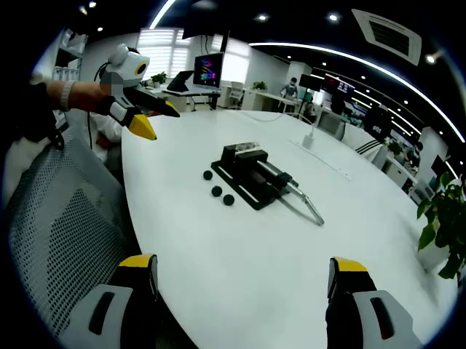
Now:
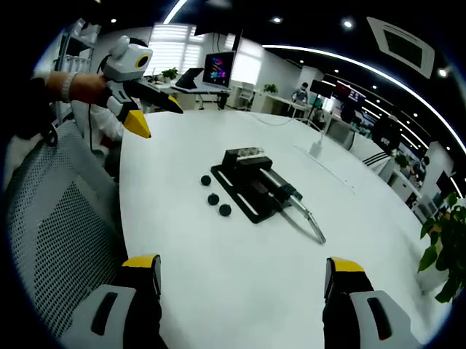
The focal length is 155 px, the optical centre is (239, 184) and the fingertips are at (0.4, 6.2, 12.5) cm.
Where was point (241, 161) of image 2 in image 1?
[239, 155]
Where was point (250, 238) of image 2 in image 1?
[252, 226]
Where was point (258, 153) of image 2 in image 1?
[254, 146]
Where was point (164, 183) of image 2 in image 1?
[168, 181]
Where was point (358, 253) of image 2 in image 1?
[357, 234]
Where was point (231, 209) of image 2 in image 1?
[234, 198]
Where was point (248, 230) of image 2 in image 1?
[250, 217]
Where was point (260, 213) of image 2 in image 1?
[260, 200]
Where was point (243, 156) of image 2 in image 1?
[240, 151]
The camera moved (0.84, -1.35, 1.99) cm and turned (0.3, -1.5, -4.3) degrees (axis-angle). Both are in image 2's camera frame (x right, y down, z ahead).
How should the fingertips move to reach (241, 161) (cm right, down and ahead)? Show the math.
Same point in image 1: (239, 155)
Lens distortion: small
Corrected for the turn = (239, 155) rotated by (-0.3, 1.5, 4.3) degrees = (245, 156)
Disparity in y = 156 - 161 = -5 px, too small to triangulate
Estimated depth: about 27.9 cm
Right of the camera = (x - centre x) * depth / focal length = (241 - 239) * 27.9 / 155 = 0.4 cm
Down from the camera = (y - centre y) * depth / focal length = (161 - 184) * 27.9 / 155 = -4.1 cm
From the fingertips = (right, down, depth) - fingertips = (0.4, -4.1, 27.9) - (0.4, 6.2, 12.5) = (0.0, -10.3, 15.4) cm
Between the fingers? no
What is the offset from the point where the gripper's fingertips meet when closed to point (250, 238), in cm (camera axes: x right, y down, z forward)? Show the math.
Same point in image 1: (252, 226)
Lens distortion: too large to triangulate
Estimated depth: about 20.9 cm
Right of the camera: about 1.5 cm
Down from the camera: about 7.7 cm
From the fingertips = (right, down, depth) - fingertips = (1.5, 7.7, 20.9) - (0.4, 6.2, 12.5) = (1.1, 1.5, 8.4) cm
Between the fingers? no
